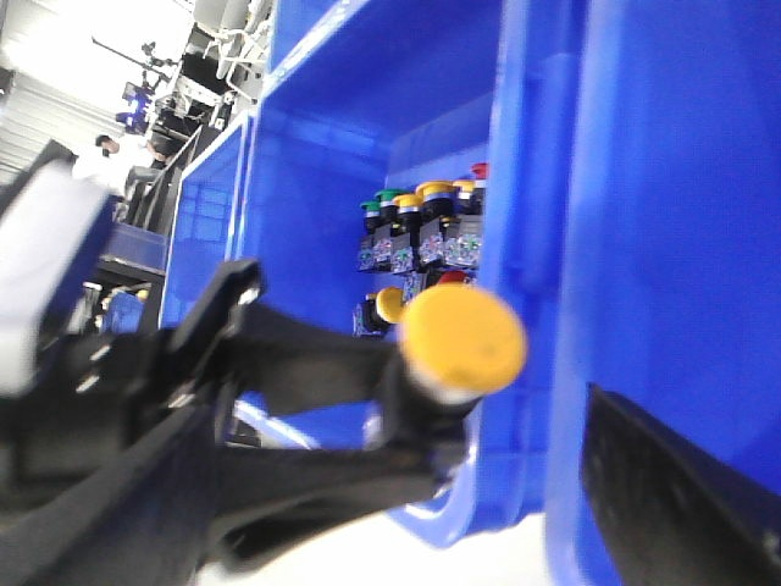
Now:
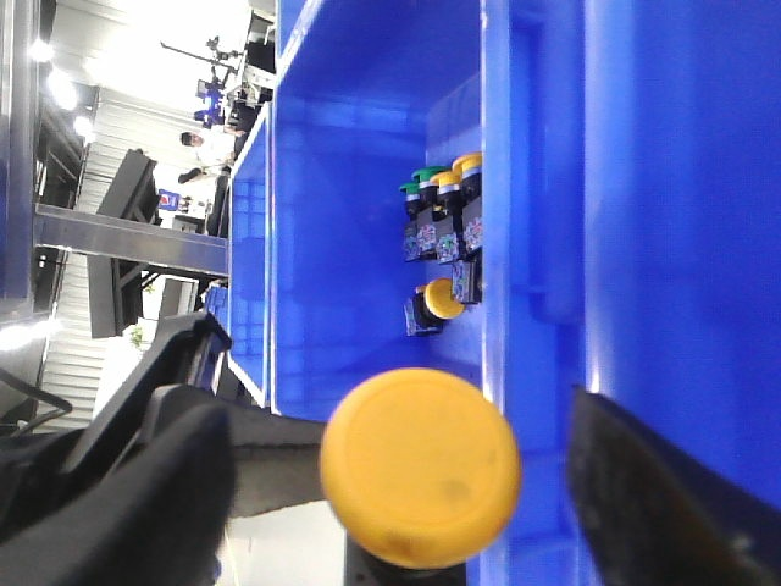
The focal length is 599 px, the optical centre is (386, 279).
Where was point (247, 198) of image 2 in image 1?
[194, 200]
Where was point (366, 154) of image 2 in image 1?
[334, 171]
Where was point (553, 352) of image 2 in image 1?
[526, 312]
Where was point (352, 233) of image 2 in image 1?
[312, 240]
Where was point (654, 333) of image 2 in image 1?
[608, 286]
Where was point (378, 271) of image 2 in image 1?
[332, 277]
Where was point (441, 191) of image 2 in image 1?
[401, 210]
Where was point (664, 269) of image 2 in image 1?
[618, 246]
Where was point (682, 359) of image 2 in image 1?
[624, 305]
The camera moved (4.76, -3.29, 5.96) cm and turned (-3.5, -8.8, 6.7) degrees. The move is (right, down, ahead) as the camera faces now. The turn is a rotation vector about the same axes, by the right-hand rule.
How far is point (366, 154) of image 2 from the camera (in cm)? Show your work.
Match in image 1: (334, 171)
Lens distortion: small
Without the rotation = (334, 171) rotated by (3.5, 8.8, -6.7) degrees = (411, 135)
Disparity in x = 411 − 366 = 45 px
Pixels from centre = 411 − 386 = 25 px
Depth = (focal length × move right − pixels from centre × move ahead) ÷ disparity = (599 × 4.76 − 25 × 5.96) ÷ 45 = (2851.24 − 149) ÷ 45 = 2702.24 ÷ 45 = 60.0 cm
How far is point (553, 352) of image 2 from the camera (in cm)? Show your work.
Match in image 1: (526, 312)
Lens distortion: small
Without the rotation = (526, 312) rotated by (3.5, 8.8, -6.7) degrees = (628, 253)
Disparity in y = 253 − 352 = -99 px
Pixels from centre = 253 − 279 = -26 px
Depth = (focal length × move down − pixels from centre × move ahead) ÷ disparity = (599 × (-3.29) − (-26) × 5.96) ÷ (-99) = (-1970.71 − (-154.96)) ÷ (-99) = -1815.75 ÷ (-99) = 18.3 cm
